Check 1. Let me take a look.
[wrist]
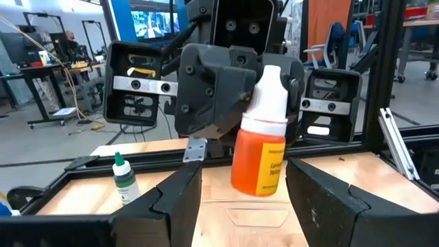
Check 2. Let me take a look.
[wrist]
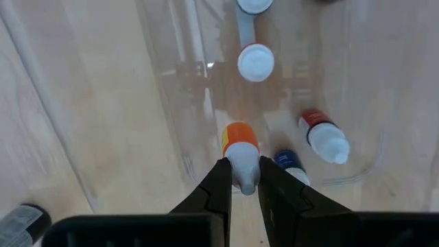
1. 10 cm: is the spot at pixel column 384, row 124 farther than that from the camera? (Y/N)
Y.
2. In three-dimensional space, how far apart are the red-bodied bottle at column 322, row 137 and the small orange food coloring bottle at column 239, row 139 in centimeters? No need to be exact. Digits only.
5
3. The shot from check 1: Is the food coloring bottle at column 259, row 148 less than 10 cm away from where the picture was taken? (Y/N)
Y.
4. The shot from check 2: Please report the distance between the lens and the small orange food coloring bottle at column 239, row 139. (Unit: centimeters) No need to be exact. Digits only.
11
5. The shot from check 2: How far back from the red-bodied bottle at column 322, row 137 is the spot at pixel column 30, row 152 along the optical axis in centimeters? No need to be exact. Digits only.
6
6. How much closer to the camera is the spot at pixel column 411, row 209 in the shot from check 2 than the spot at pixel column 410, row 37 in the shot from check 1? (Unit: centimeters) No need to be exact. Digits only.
337
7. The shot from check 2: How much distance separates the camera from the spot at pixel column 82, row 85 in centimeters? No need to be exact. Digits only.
15
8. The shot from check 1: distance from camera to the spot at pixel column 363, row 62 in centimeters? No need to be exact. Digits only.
44
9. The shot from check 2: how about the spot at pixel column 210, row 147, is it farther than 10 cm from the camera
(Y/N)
Y.
